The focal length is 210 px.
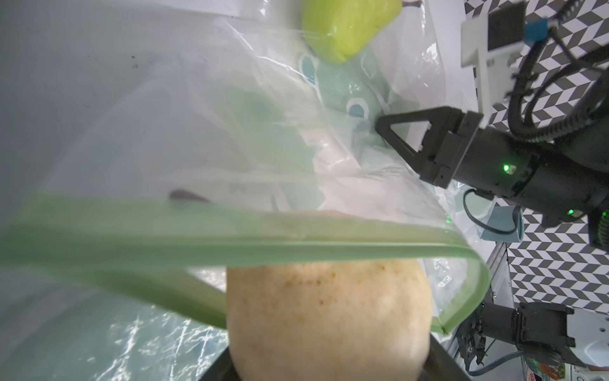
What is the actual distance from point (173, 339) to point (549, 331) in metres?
0.502

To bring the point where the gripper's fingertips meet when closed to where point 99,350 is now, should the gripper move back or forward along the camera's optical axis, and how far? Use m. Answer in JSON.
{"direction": "forward", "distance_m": 0.021}

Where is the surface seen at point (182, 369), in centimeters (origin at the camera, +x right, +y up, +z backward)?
(-8.9, -10.6, -14.1)

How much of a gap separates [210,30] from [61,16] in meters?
0.072

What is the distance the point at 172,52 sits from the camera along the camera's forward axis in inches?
5.40

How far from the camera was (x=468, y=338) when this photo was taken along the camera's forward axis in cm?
39.9

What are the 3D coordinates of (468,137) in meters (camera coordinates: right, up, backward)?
(0.136, 0.052, -0.191)

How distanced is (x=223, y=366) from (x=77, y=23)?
0.173 meters

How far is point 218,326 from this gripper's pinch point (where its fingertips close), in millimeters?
52

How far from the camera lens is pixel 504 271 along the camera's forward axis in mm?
592

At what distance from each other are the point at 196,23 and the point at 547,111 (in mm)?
691

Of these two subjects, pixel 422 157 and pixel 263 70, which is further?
pixel 422 157

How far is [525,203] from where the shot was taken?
0.638ft

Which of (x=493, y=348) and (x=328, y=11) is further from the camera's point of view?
(x=493, y=348)

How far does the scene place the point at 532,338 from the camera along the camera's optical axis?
33.4 centimetres

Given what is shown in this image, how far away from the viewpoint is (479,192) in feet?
0.728

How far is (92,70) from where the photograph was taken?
0.115m

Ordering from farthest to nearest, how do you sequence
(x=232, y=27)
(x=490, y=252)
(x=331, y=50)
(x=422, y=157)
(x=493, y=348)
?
(x=490, y=252) > (x=493, y=348) > (x=422, y=157) > (x=331, y=50) > (x=232, y=27)

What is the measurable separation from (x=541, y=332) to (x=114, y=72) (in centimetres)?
57.6

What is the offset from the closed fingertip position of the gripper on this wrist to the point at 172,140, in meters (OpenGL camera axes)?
(-0.090, 0.085, -0.039)

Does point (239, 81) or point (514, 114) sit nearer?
point (239, 81)

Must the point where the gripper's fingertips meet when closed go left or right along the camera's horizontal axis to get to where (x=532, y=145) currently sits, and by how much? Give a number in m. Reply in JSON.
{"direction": "right", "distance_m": 0.188}

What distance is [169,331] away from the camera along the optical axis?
0.136 m

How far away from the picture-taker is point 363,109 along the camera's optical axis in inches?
9.70

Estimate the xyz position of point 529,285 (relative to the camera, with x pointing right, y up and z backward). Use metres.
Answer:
(0.618, -0.235, -0.614)

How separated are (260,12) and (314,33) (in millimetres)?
45

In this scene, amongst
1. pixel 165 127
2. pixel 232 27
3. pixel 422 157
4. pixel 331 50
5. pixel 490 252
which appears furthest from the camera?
pixel 490 252
